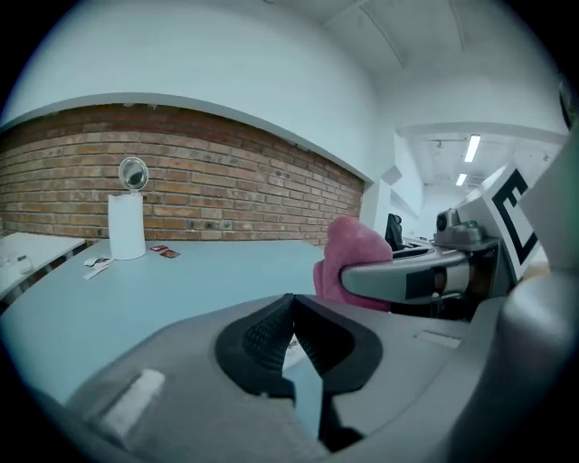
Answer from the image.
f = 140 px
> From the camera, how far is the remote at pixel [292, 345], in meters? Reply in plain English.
The distance from the camera to the remote at pixel [292, 345] is 0.183 meters.
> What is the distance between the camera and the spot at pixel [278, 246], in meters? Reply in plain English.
Seen from the camera, the spot at pixel [278, 246] lies at a depth of 0.774 meters.
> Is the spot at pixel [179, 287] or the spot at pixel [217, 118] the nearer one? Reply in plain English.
Between the spot at pixel [179, 287] and the spot at pixel [217, 118], the one that comes first in depth is the spot at pixel [179, 287].
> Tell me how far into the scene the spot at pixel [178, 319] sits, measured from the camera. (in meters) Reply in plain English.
Along the camera's viewing axis, the spot at pixel [178, 319] is 0.182 meters out.
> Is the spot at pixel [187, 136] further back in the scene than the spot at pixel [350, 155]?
no
